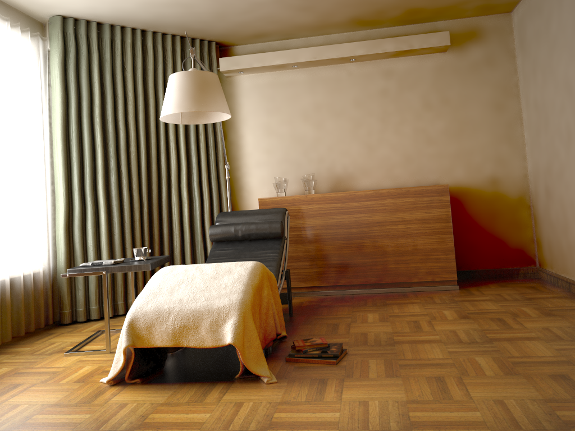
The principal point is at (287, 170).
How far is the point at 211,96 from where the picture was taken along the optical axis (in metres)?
3.02

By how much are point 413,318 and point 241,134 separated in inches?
99.4

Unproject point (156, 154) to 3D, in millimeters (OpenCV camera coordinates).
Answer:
(-1174, -151, 4459)

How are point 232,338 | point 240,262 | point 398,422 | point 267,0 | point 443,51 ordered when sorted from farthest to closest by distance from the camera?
point 443,51 → point 267,0 → point 240,262 → point 232,338 → point 398,422

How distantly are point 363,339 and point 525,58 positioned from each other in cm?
300

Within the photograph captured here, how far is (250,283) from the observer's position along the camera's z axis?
8.39 ft

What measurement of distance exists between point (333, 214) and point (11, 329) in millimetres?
2590

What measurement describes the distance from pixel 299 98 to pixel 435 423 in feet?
11.8

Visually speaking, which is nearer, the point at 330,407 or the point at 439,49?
the point at 330,407

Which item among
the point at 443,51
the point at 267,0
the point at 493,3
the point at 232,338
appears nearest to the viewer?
the point at 232,338

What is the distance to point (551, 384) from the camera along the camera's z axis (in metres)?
2.06

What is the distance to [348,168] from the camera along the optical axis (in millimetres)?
4830

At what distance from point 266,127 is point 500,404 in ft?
11.5

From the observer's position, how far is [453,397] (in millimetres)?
2000

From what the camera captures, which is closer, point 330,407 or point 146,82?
point 330,407

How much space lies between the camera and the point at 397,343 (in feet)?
9.16

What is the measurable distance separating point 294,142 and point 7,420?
3376 millimetres

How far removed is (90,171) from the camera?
159 inches

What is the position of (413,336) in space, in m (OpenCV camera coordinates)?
(0.73, 0.97, 2.89)

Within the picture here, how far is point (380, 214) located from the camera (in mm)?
4326

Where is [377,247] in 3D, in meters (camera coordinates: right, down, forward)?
(0.78, 0.66, 4.31)

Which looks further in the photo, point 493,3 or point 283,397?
point 493,3

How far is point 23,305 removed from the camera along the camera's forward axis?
3.49 m
